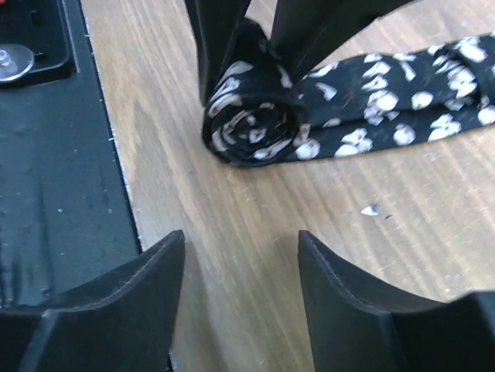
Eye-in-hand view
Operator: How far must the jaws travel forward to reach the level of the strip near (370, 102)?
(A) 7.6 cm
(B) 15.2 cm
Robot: (A) 7.6 cm
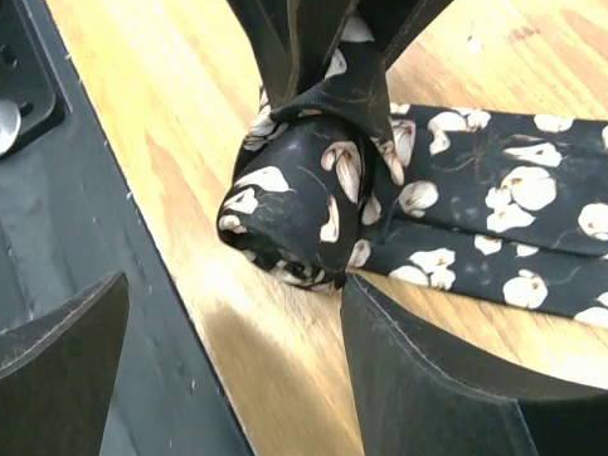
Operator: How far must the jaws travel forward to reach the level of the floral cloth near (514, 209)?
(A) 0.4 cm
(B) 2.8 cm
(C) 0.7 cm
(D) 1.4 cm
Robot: (B) 2.8 cm
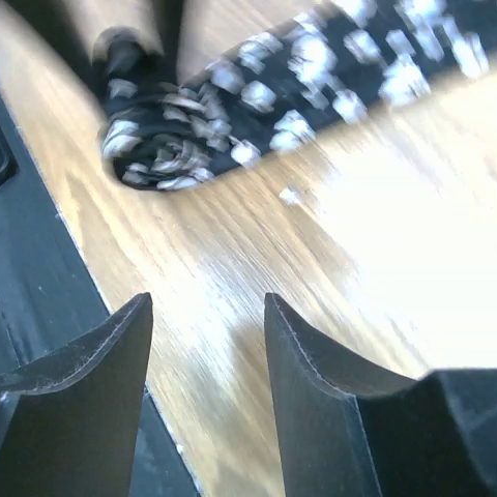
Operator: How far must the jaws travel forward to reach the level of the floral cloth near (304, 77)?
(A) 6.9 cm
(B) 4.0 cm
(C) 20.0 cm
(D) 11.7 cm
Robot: (D) 11.7 cm
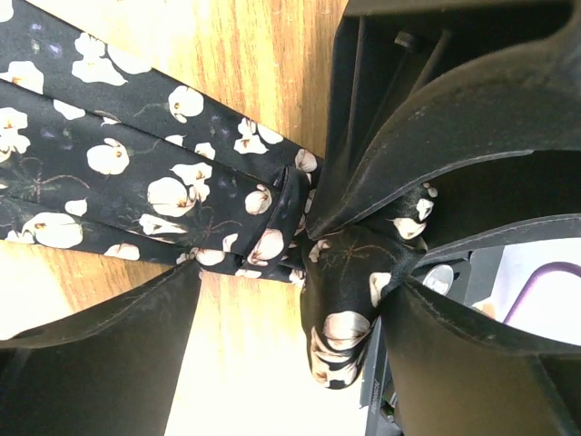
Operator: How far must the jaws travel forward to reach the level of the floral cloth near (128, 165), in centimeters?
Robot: 0.6 cm
